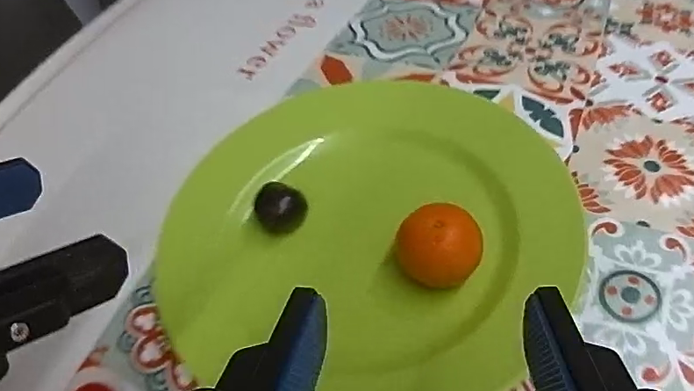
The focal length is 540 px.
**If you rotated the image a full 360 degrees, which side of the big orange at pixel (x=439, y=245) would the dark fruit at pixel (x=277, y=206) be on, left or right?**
Left

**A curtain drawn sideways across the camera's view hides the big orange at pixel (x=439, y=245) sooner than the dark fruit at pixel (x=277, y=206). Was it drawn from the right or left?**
Right

